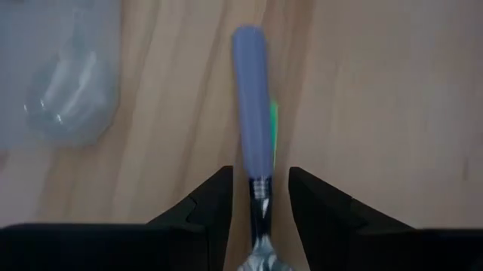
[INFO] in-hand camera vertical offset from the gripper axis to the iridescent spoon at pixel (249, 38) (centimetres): up 6.0
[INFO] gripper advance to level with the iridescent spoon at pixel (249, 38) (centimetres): 3.9
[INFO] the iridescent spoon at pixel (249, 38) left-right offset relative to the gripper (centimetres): left 0.7
